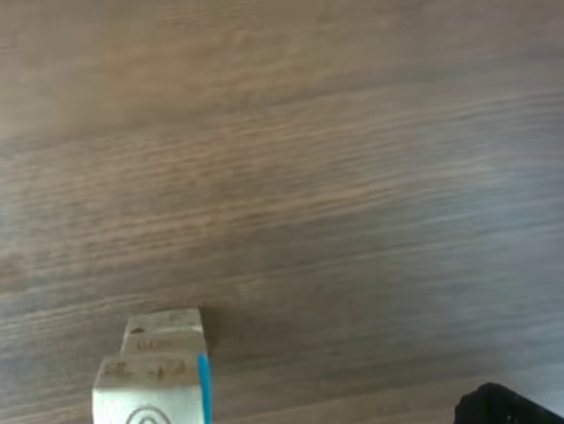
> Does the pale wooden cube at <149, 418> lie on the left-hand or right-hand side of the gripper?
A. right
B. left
B. left
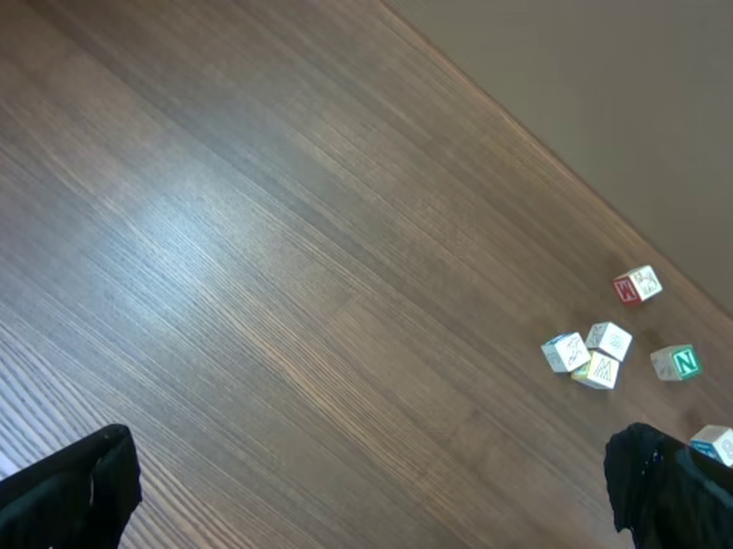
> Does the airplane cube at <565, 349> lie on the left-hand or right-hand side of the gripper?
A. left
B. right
B. right
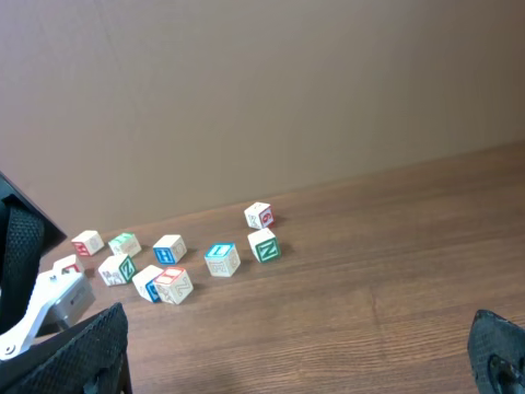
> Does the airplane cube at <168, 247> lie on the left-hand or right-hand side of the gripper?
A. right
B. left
B. left
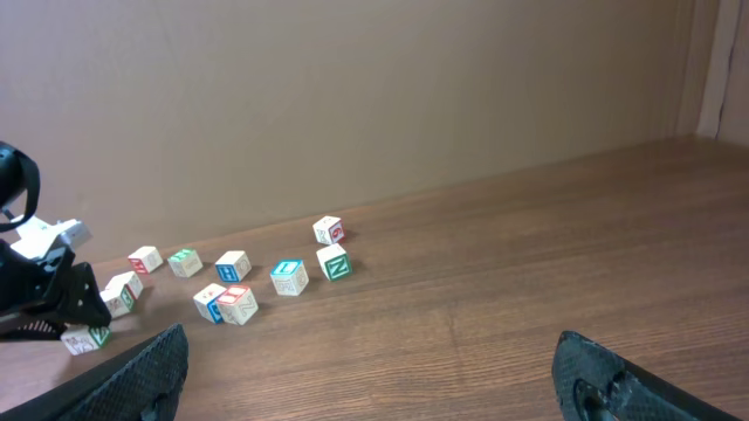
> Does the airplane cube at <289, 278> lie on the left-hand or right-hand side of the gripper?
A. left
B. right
A. left
